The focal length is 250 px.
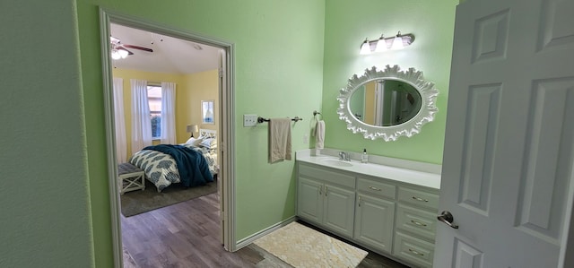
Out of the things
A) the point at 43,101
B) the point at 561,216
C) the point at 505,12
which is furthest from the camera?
the point at 505,12

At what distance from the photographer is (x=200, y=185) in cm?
437

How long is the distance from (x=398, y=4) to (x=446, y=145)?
1983 millimetres

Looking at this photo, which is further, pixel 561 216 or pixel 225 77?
pixel 225 77

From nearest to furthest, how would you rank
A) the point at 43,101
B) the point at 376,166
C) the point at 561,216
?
1. the point at 43,101
2. the point at 561,216
3. the point at 376,166

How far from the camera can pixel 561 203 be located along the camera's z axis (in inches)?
33.3

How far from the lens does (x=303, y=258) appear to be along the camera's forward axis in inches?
92.2

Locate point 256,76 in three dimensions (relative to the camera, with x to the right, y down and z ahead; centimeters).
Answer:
(-30, -56, 241)

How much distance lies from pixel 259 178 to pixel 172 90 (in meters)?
4.99

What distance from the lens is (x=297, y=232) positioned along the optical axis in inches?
110

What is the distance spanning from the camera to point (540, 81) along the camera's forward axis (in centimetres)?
90

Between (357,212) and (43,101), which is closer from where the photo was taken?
(43,101)

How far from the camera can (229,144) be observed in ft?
7.51

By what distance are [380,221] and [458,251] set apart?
1163 mm

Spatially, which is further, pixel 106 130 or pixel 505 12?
pixel 106 130

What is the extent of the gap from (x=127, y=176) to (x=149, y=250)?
6.09 feet

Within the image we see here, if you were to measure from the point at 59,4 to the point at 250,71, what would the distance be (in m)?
1.93

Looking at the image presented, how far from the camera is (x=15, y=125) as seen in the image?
1.44 ft

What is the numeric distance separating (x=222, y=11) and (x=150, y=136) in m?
5.11

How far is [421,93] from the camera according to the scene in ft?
8.14

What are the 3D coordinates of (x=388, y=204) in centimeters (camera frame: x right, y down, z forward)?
(93, 65, 225)

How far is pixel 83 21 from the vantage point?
1.44 meters

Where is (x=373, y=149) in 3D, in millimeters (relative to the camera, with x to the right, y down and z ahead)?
(1013, 178, 2873)
